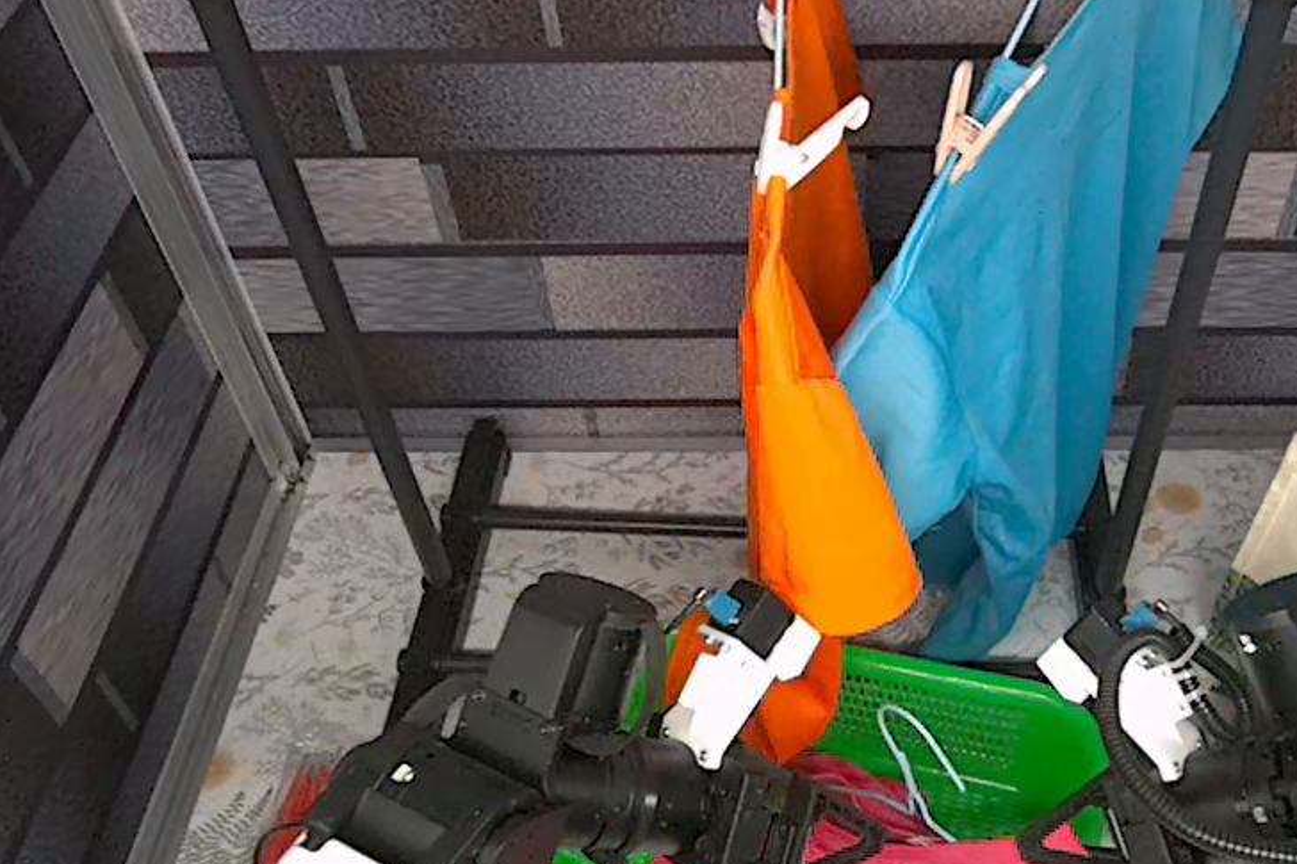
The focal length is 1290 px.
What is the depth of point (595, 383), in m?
1.23
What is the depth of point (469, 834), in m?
0.51
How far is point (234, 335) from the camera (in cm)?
113.9
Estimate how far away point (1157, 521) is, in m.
1.18
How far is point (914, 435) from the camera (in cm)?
69.9
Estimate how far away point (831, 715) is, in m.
0.88
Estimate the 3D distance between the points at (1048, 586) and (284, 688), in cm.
65.1
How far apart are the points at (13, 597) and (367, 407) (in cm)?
26.2
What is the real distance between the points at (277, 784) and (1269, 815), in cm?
74.8
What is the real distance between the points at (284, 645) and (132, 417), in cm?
21.8
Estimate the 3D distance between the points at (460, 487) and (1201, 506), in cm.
67.7
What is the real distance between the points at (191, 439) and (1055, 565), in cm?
75.8
